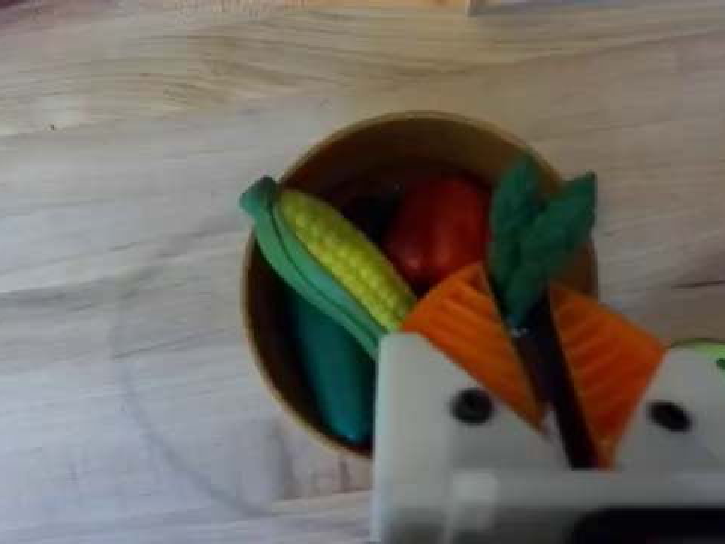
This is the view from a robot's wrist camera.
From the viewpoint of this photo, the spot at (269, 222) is 8 in away.
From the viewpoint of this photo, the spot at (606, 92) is 12 in away.
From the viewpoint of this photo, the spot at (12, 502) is 13 in away.
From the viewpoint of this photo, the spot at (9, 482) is 13 in away.
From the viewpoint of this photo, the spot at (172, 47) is 13 in away.
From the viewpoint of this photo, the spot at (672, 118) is 12 in away.
